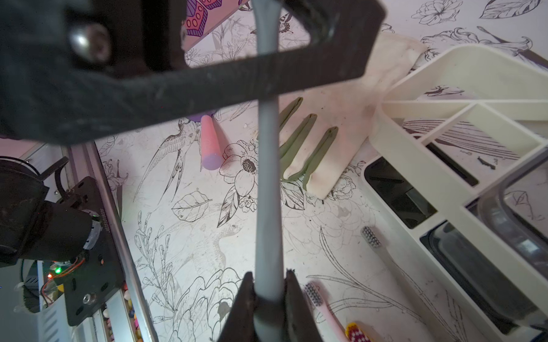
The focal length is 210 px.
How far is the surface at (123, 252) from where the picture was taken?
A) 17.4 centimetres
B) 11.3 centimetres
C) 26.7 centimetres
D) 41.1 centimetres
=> C) 26.7 centimetres
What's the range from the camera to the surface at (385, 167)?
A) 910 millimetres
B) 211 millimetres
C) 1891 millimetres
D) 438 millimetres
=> B) 211 millimetres
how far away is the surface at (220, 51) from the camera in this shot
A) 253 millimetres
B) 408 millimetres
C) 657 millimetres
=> B) 408 millimetres
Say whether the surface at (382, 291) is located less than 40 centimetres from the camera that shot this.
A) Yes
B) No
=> A) Yes
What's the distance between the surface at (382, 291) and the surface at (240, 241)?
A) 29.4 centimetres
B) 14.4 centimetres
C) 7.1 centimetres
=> B) 14.4 centimetres
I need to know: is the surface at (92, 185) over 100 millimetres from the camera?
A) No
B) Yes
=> B) Yes
